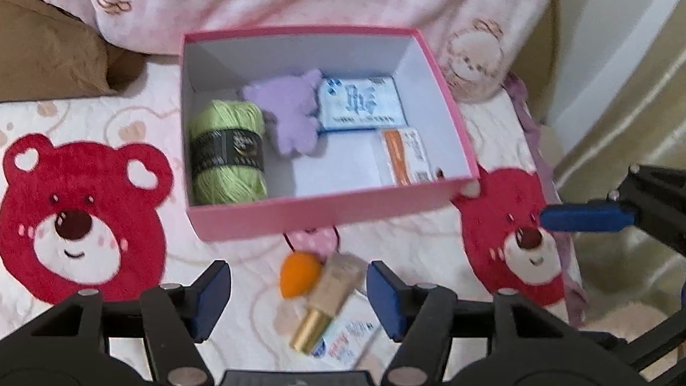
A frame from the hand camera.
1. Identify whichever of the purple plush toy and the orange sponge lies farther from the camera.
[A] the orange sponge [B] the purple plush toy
B
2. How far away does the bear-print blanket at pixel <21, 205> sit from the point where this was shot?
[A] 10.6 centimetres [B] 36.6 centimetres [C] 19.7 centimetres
B
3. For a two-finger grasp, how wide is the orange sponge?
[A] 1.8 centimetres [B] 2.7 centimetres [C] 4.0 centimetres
C
